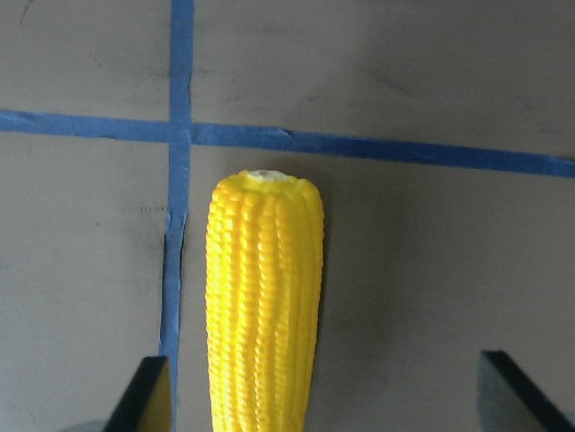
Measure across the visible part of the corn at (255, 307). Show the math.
Actual size ≈ 4.9 cm
Edge pixels: (207, 307), (317, 307)
Apparent size = 317 − 207 = 110 px
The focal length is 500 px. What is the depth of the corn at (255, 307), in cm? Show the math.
Distance = focal length × actual size ÷ apparent size = 500 × 4.9 ÷ 110 = 22.3 cm
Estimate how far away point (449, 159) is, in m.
0.237
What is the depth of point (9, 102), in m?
0.234
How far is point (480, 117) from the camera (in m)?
0.232
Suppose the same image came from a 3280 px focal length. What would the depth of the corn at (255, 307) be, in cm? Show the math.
Distance = focal length × actual size ÷ apparent size = 3280 × 4.9 ÷ 110 = 146.1 cm
